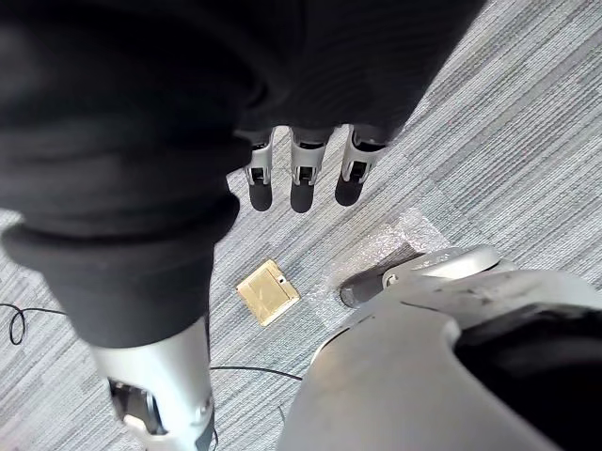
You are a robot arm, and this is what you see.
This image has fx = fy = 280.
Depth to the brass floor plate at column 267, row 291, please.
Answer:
It's roughly 0.620 m from the lens.
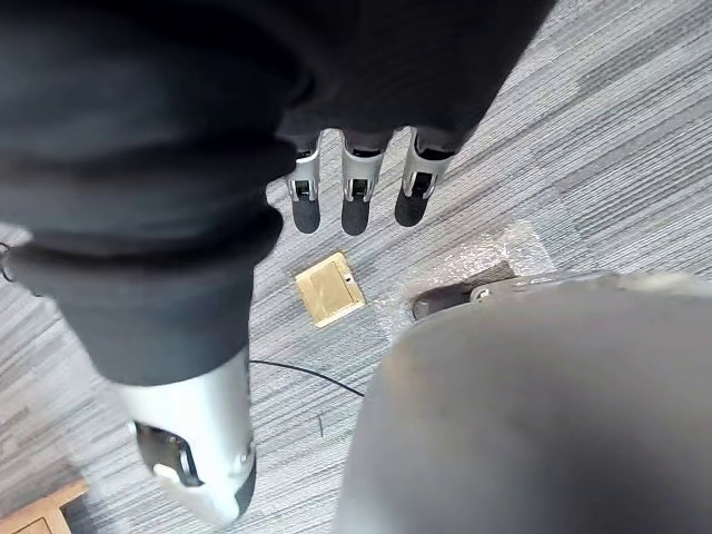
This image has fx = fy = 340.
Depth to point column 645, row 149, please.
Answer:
It's roughly 0.498 m from the lens.
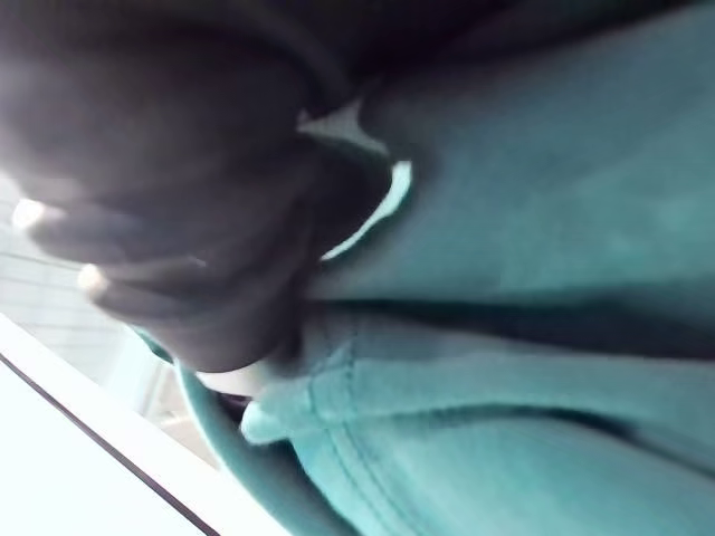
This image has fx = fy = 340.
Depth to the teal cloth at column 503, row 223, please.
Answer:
It's roughly 0.059 m from the lens.
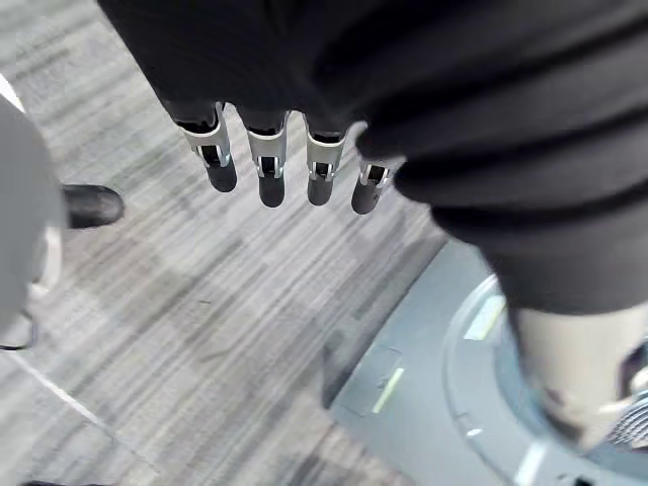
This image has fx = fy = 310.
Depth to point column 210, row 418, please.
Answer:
It's roughly 0.533 m from the lens.
